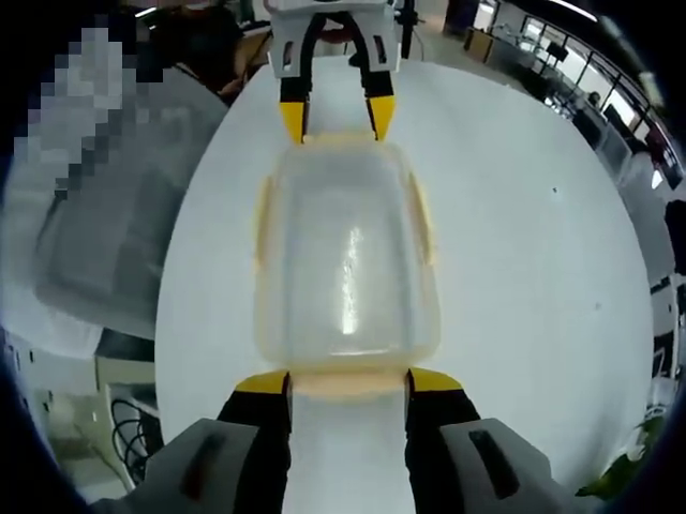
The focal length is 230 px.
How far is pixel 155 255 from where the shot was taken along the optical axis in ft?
0.722

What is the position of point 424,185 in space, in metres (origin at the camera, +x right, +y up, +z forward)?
(0.091, 0.090, 0.241)

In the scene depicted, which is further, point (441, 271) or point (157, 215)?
point (157, 215)

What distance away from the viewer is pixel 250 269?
208mm

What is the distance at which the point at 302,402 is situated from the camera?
16.7 centimetres

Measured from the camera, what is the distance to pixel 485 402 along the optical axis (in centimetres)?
15.7

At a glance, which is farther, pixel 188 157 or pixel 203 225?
pixel 188 157

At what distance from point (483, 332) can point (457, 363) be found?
0.041m

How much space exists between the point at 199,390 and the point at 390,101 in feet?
1.047

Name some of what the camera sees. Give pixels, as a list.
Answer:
- container [345,257]

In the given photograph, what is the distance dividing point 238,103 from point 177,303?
1.298 ft

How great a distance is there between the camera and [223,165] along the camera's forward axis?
26.2 cm

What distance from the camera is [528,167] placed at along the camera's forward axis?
0.271m

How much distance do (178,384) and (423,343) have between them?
0.254 m

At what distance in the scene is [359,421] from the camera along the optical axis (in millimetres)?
159

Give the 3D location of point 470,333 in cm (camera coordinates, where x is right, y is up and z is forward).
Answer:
(11.5, -6.6, 18.3)

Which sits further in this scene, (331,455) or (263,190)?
(263,190)

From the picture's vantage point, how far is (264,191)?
23.9 cm
